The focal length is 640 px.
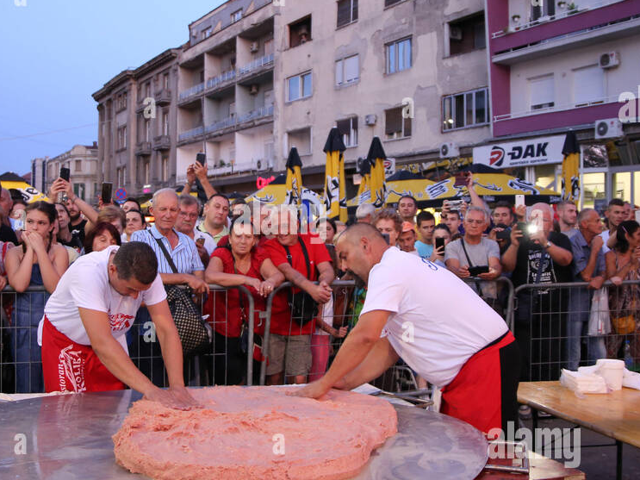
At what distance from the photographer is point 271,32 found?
126 feet

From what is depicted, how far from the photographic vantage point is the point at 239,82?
39584 millimetres

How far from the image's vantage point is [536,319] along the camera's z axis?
690 cm

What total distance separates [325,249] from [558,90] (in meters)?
19.3

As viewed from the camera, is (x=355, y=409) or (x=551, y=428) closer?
(x=355, y=409)

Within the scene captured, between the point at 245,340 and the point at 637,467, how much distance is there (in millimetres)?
3635

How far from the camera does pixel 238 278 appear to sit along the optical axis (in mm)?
5396

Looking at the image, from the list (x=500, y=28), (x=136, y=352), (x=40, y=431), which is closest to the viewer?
(x=40, y=431)

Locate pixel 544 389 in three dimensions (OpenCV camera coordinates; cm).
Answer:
(154, 103, 447)

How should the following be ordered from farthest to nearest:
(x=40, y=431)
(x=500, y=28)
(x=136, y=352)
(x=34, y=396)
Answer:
(x=500, y=28), (x=136, y=352), (x=34, y=396), (x=40, y=431)

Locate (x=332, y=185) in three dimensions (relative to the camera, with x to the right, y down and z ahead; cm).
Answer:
(20, -96, 1142)

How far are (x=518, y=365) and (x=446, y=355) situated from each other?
1.75ft

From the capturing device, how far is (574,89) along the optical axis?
22354 millimetres

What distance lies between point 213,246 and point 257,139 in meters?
33.0

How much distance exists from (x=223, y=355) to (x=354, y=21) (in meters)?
27.4

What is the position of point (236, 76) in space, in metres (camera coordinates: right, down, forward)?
(-5.25, -10.16, 39.90)

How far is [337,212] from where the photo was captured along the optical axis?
10.5 metres

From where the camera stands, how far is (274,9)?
36053 mm

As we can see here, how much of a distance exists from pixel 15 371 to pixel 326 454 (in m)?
3.83

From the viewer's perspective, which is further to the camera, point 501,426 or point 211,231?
point 211,231

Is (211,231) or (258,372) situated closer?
(258,372)

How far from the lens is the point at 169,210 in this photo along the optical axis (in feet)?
18.7

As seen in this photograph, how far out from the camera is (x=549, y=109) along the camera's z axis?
22.9 metres
